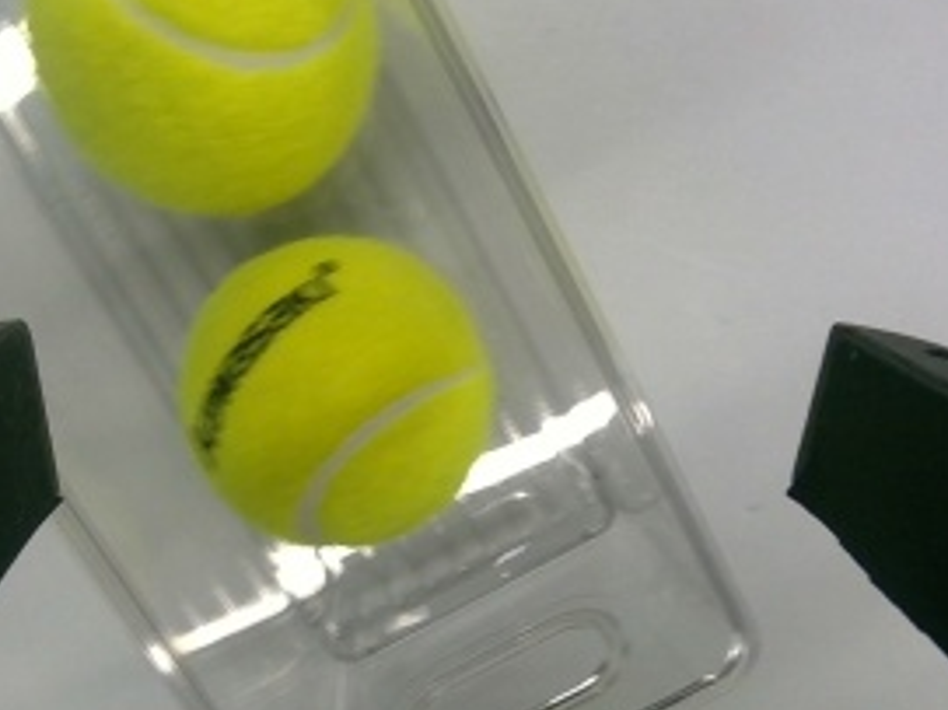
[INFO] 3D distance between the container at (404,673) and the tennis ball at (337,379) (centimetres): 12.3
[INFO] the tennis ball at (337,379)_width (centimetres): 6.0
